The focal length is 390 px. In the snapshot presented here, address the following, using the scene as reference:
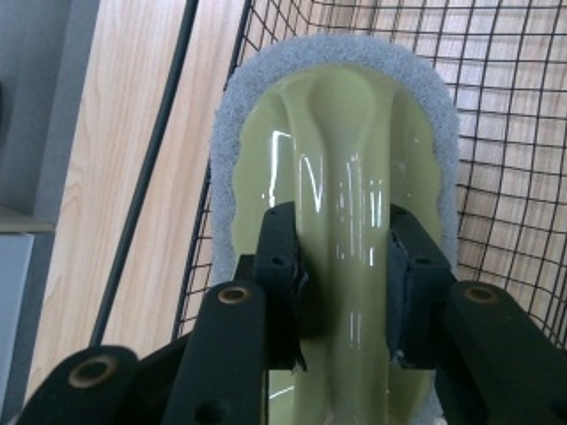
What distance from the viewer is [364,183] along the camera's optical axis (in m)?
0.08

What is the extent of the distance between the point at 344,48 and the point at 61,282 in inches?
13.10

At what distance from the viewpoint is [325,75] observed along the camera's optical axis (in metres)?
0.09

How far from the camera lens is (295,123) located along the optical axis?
8.9 cm

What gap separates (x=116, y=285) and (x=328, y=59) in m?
0.10

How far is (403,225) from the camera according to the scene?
8.7 cm

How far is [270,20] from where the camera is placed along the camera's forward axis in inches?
9.86

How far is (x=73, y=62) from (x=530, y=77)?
4.691 ft

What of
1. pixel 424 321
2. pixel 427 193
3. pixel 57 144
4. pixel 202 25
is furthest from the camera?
pixel 57 144

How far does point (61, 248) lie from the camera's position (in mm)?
341

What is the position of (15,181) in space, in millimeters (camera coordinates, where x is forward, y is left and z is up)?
(1405, 962, 112)

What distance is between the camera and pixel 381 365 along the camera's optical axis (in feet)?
0.28

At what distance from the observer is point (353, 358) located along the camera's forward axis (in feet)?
0.28

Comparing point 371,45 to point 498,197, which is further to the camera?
point 498,197

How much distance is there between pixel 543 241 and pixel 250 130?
6.07 inches

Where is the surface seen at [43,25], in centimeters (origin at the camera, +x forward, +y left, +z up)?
(136.7, 84.0, 65.6)

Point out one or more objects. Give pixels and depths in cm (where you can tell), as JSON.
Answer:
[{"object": "basket mesh", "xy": [541, 133]}, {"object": "scrubber", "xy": [346, 133], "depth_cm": 8.6}]

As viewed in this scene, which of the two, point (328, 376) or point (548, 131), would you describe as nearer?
point (328, 376)
